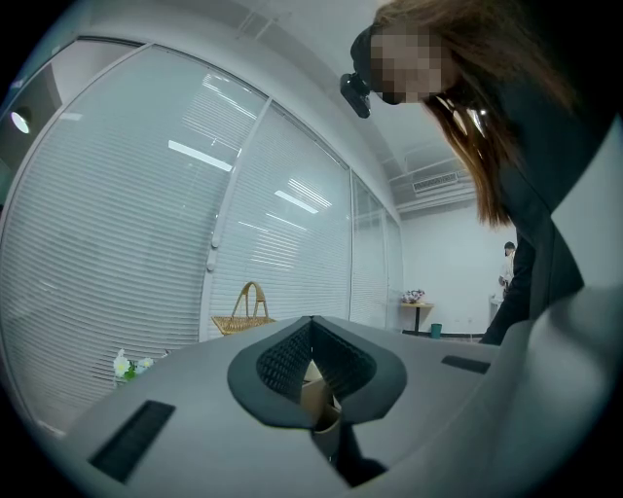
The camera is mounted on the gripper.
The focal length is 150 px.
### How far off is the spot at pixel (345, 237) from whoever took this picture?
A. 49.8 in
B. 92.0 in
A

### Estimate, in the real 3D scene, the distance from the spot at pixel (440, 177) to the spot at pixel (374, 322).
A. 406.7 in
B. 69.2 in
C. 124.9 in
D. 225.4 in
C

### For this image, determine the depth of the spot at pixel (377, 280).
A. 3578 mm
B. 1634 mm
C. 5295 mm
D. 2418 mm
B

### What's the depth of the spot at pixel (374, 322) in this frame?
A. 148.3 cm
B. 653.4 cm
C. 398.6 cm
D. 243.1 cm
A

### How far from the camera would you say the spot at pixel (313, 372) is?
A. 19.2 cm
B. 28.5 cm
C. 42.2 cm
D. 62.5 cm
C

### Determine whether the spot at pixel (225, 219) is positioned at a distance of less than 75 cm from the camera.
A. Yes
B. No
A

